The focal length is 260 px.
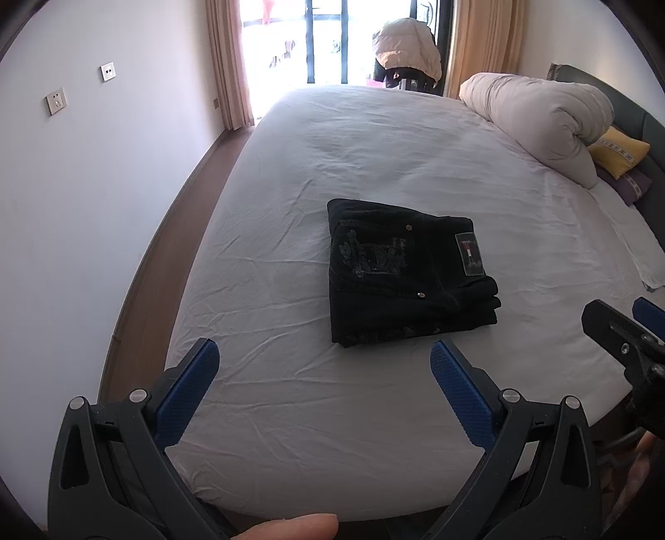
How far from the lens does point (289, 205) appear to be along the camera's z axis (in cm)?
44.8

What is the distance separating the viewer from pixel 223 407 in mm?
239

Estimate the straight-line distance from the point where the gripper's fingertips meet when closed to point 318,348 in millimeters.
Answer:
168

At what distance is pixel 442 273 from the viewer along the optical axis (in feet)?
1.10

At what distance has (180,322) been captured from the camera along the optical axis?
0.31 meters

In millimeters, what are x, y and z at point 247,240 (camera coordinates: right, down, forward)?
(-127, -45, 392)

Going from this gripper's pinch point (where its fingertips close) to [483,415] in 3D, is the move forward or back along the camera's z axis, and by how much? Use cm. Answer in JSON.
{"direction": "back", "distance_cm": 6.6}

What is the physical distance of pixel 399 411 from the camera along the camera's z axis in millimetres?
240

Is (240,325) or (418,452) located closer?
(418,452)

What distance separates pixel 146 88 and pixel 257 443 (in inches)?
62.92

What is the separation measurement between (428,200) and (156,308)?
1.23m

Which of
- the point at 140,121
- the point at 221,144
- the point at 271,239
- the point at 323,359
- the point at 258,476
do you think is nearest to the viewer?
the point at 258,476

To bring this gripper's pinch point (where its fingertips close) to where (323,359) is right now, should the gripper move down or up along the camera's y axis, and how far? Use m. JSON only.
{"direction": "down", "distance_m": 0.068}

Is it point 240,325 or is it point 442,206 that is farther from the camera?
point 442,206

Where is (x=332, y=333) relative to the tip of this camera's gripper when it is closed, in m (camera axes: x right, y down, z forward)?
(0.006, 0.039, 0.159)

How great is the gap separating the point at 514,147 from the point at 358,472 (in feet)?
4.06

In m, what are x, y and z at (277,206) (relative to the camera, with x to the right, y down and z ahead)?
(-0.089, -0.112, 0.445)

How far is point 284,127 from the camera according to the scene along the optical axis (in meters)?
0.70

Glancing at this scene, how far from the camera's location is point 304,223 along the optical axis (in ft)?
1.37

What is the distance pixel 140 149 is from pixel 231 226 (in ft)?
3.74

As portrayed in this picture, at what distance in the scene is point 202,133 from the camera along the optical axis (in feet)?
5.25

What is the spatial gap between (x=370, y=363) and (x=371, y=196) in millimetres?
314

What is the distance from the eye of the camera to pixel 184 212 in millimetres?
1465

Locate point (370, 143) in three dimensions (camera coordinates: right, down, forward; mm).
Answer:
(114, -338, 629)

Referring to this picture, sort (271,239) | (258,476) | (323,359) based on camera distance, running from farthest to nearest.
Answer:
(271,239)
(323,359)
(258,476)

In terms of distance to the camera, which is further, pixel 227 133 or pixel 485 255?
pixel 227 133

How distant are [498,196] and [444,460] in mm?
579
